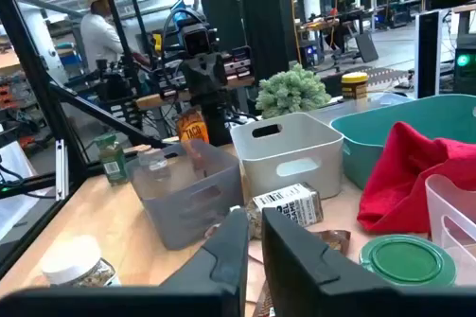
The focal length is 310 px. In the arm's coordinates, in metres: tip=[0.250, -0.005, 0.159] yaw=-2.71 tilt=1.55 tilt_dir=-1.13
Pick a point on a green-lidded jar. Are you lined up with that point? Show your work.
Green-lidded jar: pixel (401, 256)
Going straight down, the gripper lands: below the image
Error right in the image ≈ 0.076 m
Error up in the image ≈ 0.044 m
Image right, in the arm's axes = (cos(yaw), sin(yaw)) = (cos(-2.71), sin(-2.71)) = (-0.908, -0.418)
Image up, in the arm's axes = (-sin(yaw), cos(yaw)) = (0.418, -0.908)
Move = error right × image right + error up × image up = 0.076 × (-0.908, -0.418) + 0.044 × (0.418, -0.908) = (-0.051, -0.072) m
New position = tip + move = (0.250, -0.005) + (-0.051, -0.072) = (0.199, -0.077) m
Distance to move = √((-0.051)² + (-0.072)²) = 0.088 m
Lined up (within 0.02 m)? 0.088 ≥ 0.02, so no
